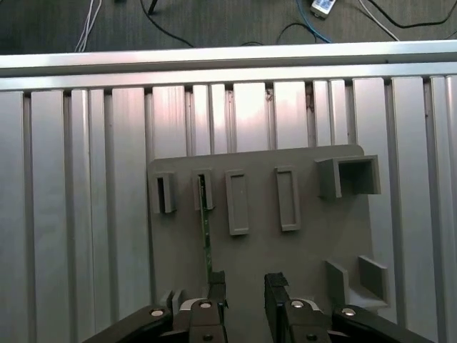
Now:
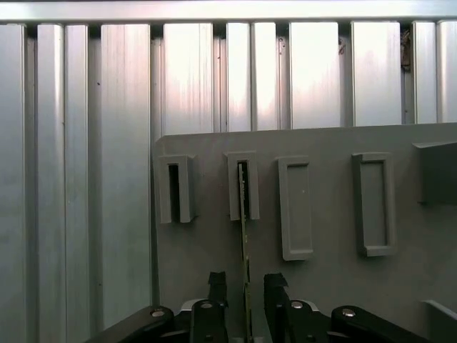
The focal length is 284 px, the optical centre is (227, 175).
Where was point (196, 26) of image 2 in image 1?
[173, 88]
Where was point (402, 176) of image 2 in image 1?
[306, 179]
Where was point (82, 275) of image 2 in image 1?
[103, 250]
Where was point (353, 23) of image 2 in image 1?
[275, 83]
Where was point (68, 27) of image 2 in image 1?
[91, 91]
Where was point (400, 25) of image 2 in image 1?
[305, 83]
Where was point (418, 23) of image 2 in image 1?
[316, 82]
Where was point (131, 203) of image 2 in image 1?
[134, 202]
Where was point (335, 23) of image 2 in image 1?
[263, 83]
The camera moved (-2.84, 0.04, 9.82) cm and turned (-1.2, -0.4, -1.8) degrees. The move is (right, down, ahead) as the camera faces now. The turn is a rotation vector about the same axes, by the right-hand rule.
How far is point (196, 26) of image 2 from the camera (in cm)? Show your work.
Match in image 1: (173, 88)
Lens distortion: small
With the camera's turn undone = (173, 88) rotated by (1.2, 0.4, 1.8) degrees = (178, 80)
Parallax in y = 80 - 26 = 54 px
Pixels from centre = 80 - 175 = -95 px
Depth = (focal length * move down - pixels from centre * move ahead) / parallax = (284 * 0.04 - (-95) * 9.82) / 54 = (11.36 - (-932.9)) / 54 = 944.26 / 54 = 17.5 cm
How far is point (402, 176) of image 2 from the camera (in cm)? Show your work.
Match in image 1: (306, 179)
Lens distortion: small
With the camera's turn undone = (306, 179) rotated by (1.2, 0.4, 1.8) degrees = (308, 176)
Parallax in x = 308 - 402 = -94 px
Pixels from centre = 308 - 227 = 81 px
Depth = (focal length * move right - pixels from centre * move ahead) / parallax = (284 * (-2.84) - 81 * 9.82) / (-94) = (-806.56 - 795.42) / (-94) = -1601.98 / (-94) = 17.0 cm
